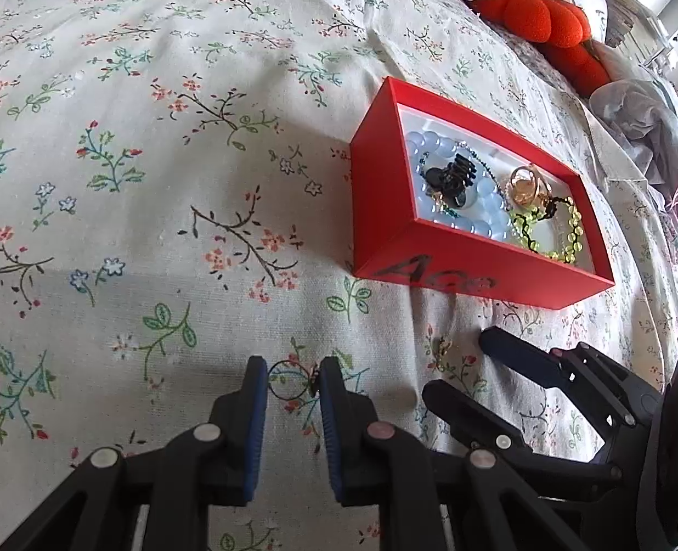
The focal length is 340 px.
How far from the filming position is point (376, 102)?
6.55 inches

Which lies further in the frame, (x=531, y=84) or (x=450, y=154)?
(x=531, y=84)

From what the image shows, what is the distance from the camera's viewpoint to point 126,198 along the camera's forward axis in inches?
4.93

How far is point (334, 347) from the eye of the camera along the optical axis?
0.145m

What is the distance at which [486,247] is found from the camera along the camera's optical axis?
5.36 inches

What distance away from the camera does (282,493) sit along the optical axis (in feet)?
0.372

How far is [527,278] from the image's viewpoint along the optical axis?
166 millimetres

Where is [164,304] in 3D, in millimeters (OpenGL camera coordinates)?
(-67, -11, -118)

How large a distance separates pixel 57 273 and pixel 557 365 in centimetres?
24.2

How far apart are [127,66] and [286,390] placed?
210 mm

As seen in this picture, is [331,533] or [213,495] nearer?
[213,495]

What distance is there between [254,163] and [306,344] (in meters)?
0.091

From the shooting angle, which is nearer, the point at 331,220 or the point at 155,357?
the point at 155,357

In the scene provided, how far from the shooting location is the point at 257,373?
4.15 inches

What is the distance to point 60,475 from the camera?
7.5 centimetres

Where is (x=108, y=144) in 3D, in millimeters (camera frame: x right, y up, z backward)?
(-112, 68, -131)

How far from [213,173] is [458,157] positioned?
121mm
